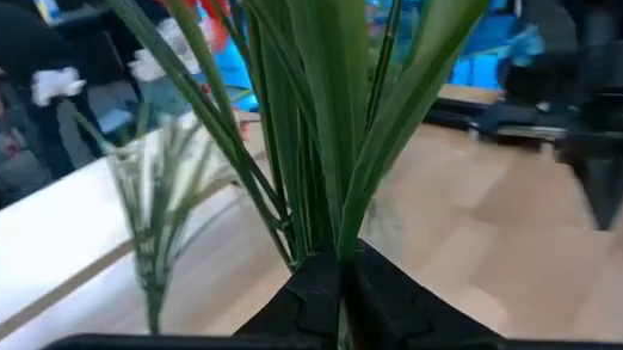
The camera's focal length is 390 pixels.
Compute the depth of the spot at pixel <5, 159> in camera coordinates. 282.2 cm
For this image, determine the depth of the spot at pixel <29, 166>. 284.8 cm
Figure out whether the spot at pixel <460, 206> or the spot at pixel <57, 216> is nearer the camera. the spot at pixel <57, 216>
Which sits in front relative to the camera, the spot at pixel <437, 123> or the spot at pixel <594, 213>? the spot at pixel <594, 213>
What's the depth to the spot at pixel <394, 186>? 56.9 cm
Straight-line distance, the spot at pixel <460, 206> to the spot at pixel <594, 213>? 19.0 cm
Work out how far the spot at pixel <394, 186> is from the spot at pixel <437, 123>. 19.4 cm
